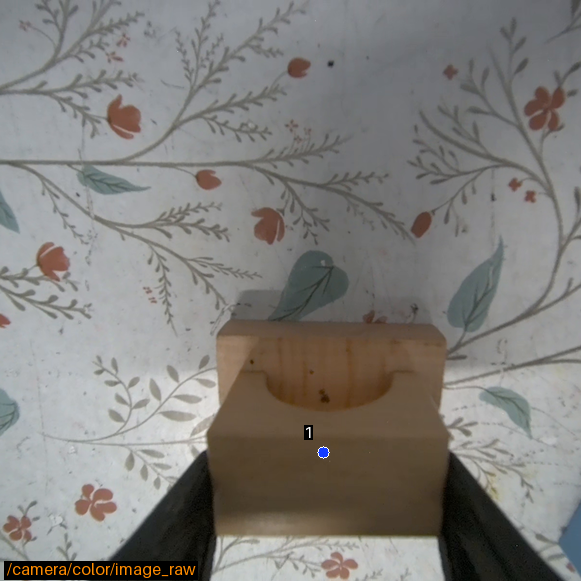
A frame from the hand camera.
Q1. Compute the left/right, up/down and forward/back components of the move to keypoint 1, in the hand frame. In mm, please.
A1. left by 0 mm, then up by 18 mm, then back by 9 mm

